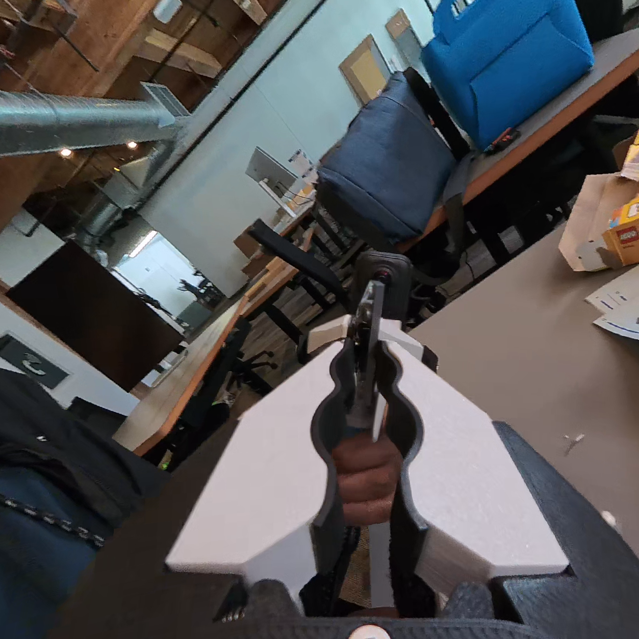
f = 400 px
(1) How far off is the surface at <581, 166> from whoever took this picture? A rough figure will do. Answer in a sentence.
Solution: The camera is separated from the surface at <581, 166> by 1.11 metres.
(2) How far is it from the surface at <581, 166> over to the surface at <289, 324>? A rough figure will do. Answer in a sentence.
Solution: Measured in 3D, the distance from the surface at <581, 166> to the surface at <289, 324> is 2.08 metres.
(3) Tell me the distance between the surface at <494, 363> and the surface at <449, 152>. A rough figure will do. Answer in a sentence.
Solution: Measured point to point, the surface at <494, 363> and the surface at <449, 152> are 0.84 metres apart.
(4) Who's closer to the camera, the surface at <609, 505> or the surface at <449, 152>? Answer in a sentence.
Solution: Of the surface at <609, 505> and the surface at <449, 152>, the shallower in depth is the surface at <609, 505>.
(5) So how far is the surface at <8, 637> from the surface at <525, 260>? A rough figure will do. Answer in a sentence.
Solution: Measured point to point, the surface at <8, 637> and the surface at <525, 260> are 0.58 metres apart.
